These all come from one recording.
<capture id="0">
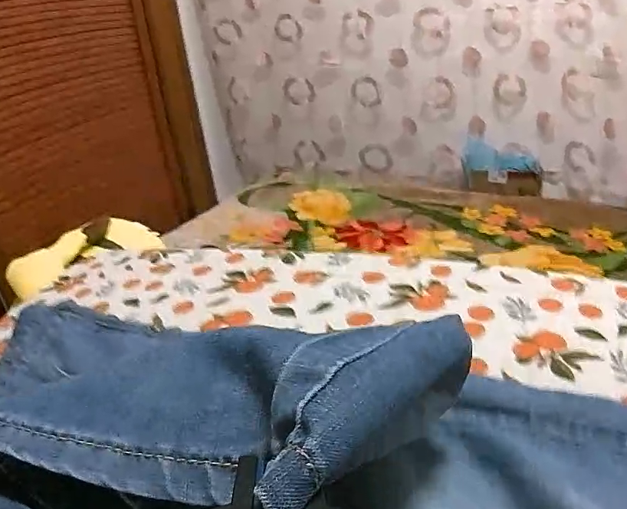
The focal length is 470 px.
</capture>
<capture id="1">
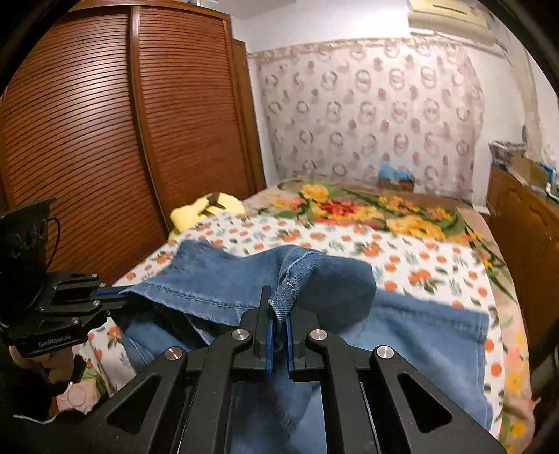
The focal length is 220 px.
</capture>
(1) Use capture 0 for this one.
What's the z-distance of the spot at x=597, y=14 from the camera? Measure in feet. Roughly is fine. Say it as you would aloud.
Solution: five feet
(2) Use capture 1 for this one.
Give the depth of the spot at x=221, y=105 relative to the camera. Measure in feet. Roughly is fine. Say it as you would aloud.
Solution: four feet
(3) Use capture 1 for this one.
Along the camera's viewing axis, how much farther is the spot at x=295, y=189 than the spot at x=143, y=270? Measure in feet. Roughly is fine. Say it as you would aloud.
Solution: three feet
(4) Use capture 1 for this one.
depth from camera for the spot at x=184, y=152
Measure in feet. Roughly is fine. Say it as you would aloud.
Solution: three feet
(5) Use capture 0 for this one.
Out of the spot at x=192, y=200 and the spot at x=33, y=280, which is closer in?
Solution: the spot at x=33, y=280
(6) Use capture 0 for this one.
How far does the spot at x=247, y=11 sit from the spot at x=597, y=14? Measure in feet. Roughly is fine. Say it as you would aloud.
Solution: five feet
